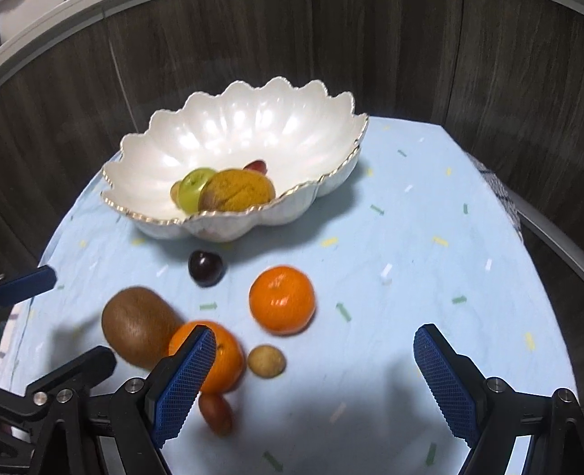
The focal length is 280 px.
Between the surface at x=165, y=84 and the surface at x=376, y=335, the one closer to the camera is the surface at x=376, y=335.
Seen from the camera, of the surface at x=388, y=246 and the surface at x=92, y=158 the further one is the surface at x=92, y=158.
distance from the surface at x=453, y=268 to the surface at x=388, y=246 is roughly 2.3 inches
Between the surface at x=165, y=84 and the surface at x=536, y=327, the distance is 26.2 inches.
Along the camera's viewing axis, the surface at x=536, y=327 is 5.7 inches out.
Relative to the camera, the surface at x=453, y=268 sits at a depth of 7.8 inches.
The direct distance between the surface at x=376, y=335 and the surface at x=328, y=175 works out to 4.7 inches.
